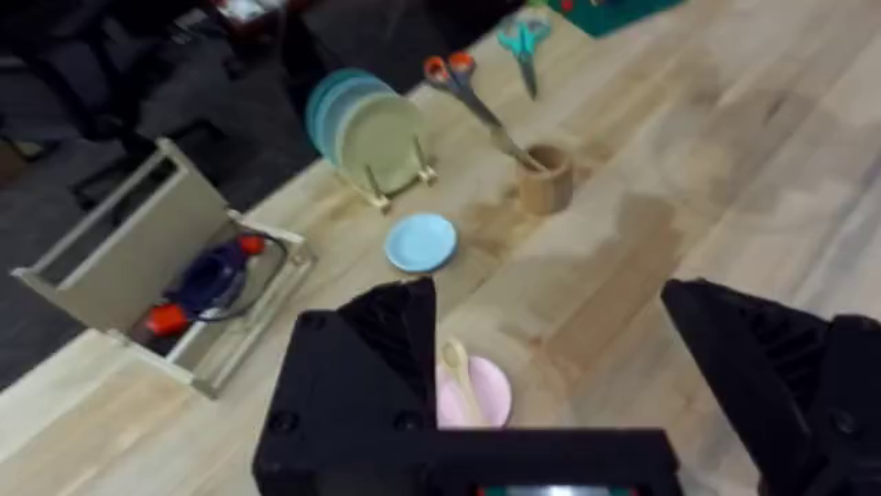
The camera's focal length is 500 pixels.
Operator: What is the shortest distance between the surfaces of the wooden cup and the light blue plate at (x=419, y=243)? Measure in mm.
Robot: 77 mm.
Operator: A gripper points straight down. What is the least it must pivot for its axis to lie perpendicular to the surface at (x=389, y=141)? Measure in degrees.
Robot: 76°.
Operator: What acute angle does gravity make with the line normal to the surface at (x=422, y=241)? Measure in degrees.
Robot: 4°.
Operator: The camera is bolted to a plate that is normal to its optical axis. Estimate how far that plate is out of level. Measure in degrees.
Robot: 40°.
